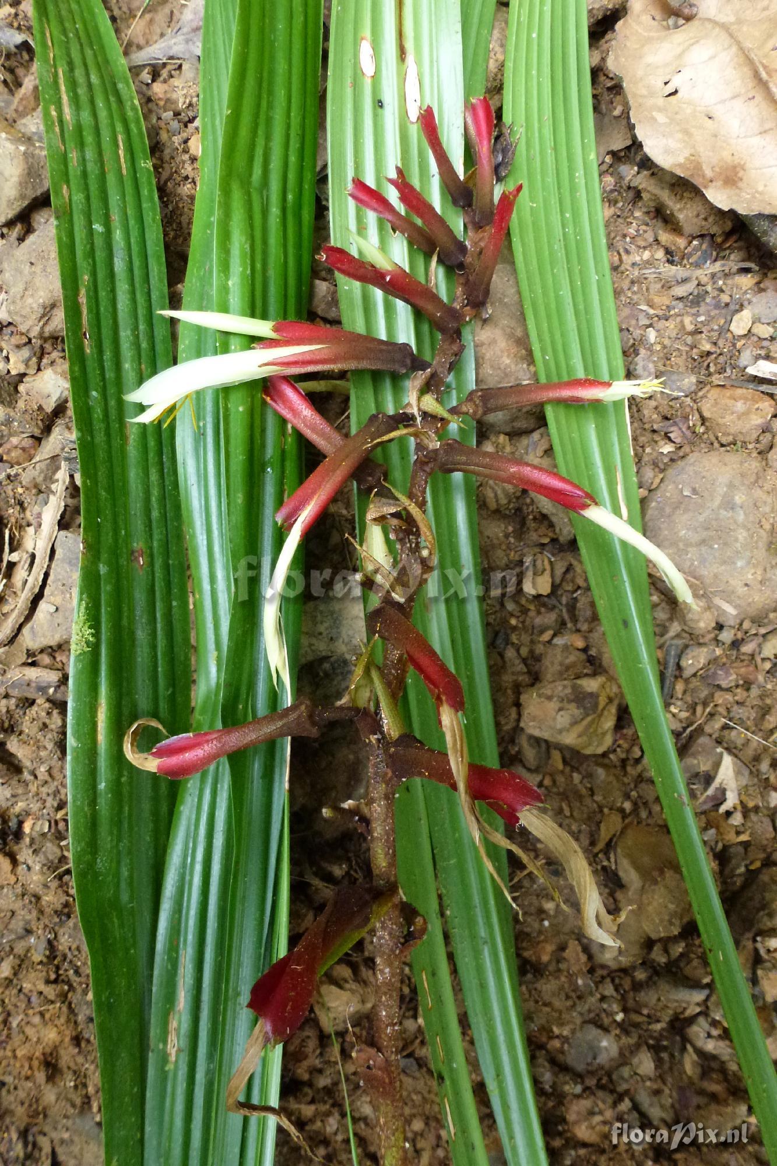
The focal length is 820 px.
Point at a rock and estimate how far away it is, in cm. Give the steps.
Location: (503, 339)
Edge pixels: (503, 250), (507, 430)
Span in pixels = sqrt((507 - 503)^2 + (430 - 250)^2) = 180 px
Physical span ≈ 4.7 cm
Distance = focal length * physical span / span in pixels = 820 * 4.7 / 180 = 21.4 cm
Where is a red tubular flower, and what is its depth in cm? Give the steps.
Location: (217, 741)
Edge pixels: (131, 760), (313, 720)
Span in pixels = sqrt((313 - 131)^2 + (760 - 720)^2) = 186 px
Physical span ≈ 3.6 cm
Distance = focal length * physical span / span in pixels = 820 * 3.6 / 186 = 15.9 cm
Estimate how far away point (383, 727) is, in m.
0.163
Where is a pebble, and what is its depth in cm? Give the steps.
Location: (56, 597)
Edge pixels: (39, 650), (74, 530)
Span in pixels = sqrt((74 - 39)^2 + (650 - 530)^2) = 125 px
Physical span ≈ 3.2 cm
Distance = focal length * physical span / span in pixels = 820 * 3.2 / 125 = 21.0 cm
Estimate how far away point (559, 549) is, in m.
0.213
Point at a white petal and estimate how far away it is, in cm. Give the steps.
Location: (209, 374)
Edge pixels: (127, 400), (319, 344)
Span in pixels = sqrt((319 - 127)^2 + (400 - 344)^2) = 200 px
Physical span ≈ 4.2 cm
Distance = focal length * physical span / span in pixels = 820 * 4.2 / 200 = 17.2 cm
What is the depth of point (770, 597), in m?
0.203
